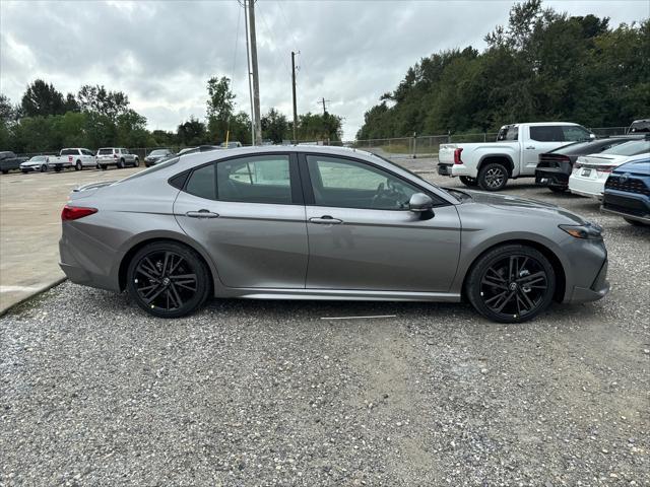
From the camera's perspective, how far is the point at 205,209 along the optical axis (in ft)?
12.6

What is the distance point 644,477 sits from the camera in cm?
219

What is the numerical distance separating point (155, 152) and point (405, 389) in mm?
42312

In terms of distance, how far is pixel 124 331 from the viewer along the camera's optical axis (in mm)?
3836

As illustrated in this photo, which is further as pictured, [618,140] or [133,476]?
[618,140]

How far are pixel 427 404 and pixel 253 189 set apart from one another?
2.26 m

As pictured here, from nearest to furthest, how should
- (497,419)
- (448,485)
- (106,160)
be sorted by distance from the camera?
(448,485) → (497,419) → (106,160)

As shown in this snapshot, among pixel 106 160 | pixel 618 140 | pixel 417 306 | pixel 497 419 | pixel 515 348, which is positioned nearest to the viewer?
pixel 497 419

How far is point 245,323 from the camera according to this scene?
13.0ft

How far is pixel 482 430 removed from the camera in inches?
101

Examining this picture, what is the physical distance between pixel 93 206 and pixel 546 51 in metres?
47.6

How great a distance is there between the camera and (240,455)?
238cm

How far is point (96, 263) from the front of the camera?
399 cm

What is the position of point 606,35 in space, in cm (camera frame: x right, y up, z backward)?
(3132, 2320, -4966)

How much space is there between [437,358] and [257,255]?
66.3 inches

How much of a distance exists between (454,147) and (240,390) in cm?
1113

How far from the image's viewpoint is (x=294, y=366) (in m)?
3.25

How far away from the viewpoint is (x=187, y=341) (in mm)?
3629

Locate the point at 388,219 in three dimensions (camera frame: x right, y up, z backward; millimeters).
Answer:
(531, 200, -3738)

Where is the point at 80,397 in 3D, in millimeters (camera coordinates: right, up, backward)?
(-1582, -997, -2895)

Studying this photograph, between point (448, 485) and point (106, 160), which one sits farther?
point (106, 160)

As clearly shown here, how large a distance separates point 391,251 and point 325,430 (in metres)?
1.64

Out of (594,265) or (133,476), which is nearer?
(133,476)
